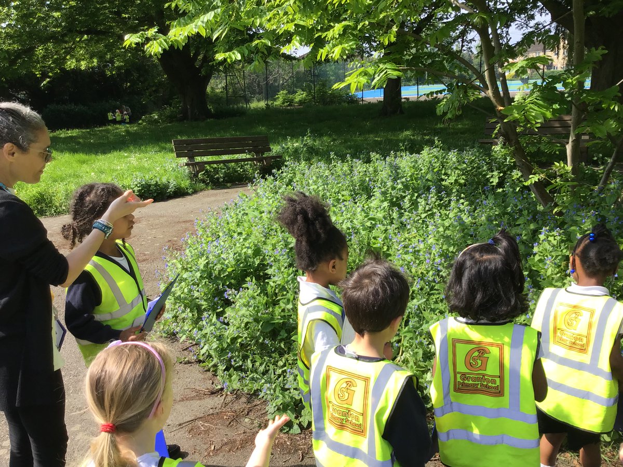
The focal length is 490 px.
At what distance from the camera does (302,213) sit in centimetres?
261

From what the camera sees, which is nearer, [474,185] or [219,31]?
[219,31]

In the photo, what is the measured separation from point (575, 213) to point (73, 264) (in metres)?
4.06

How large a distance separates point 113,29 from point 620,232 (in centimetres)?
2270

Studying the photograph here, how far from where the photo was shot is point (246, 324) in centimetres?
380

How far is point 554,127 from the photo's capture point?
10.4 meters

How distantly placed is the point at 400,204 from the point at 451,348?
13.3ft

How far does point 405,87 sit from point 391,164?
46957 millimetres

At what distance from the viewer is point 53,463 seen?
2100 millimetres

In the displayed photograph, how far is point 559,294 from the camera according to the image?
240cm

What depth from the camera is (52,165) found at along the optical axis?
14.2m

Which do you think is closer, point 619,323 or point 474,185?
point 619,323

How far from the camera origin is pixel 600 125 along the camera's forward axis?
3.64 m

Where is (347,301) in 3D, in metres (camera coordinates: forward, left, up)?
(1.86, -0.14, -0.26)

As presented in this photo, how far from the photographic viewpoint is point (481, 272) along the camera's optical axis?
195 cm

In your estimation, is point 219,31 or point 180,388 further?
point 219,31

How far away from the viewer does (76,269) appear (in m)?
2.05

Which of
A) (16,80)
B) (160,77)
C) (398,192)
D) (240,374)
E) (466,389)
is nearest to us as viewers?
(466,389)

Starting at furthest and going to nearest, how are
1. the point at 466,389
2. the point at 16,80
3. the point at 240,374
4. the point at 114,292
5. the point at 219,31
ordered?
1. the point at 16,80
2. the point at 219,31
3. the point at 240,374
4. the point at 114,292
5. the point at 466,389

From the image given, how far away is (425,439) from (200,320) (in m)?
2.96

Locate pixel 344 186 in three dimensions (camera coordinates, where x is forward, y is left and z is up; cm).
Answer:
(639, -44, 62)

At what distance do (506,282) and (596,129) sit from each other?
2318mm

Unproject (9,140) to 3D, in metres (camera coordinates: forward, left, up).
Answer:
(1.92, 1.19, 0.37)
